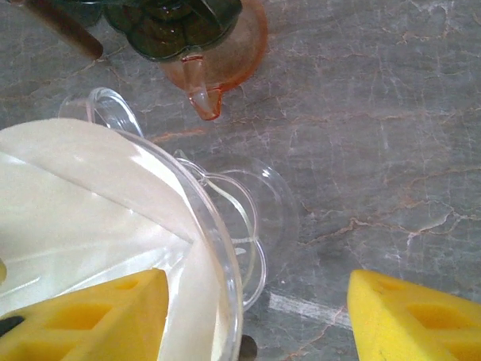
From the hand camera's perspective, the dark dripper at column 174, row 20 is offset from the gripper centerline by 7.1 centimeters up.
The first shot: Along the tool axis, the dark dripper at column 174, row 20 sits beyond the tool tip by 14.7 centimeters.
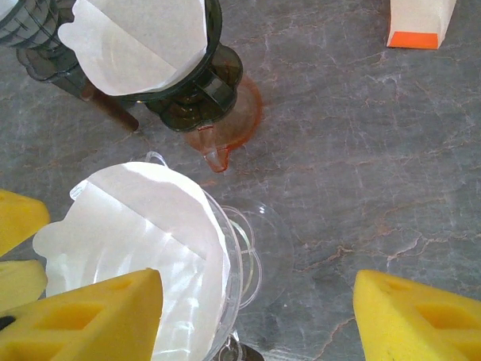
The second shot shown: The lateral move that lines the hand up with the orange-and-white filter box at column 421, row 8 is 16.0 centimeters right.
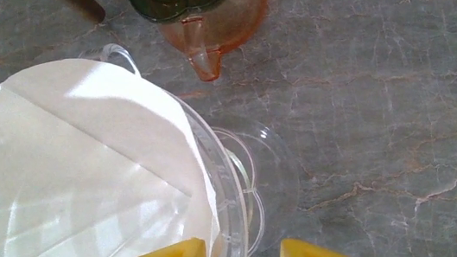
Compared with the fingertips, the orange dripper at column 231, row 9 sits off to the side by 1.1 centimeters left.
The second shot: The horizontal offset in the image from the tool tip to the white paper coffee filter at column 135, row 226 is 6.8 centimeters left.
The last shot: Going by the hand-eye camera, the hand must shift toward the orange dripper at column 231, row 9 up.
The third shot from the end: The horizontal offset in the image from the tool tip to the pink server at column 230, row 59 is 2.5 centimeters left.
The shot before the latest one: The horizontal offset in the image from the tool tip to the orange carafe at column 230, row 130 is 3.1 centimeters left.
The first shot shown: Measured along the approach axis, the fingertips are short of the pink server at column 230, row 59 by 22.3 centimeters.
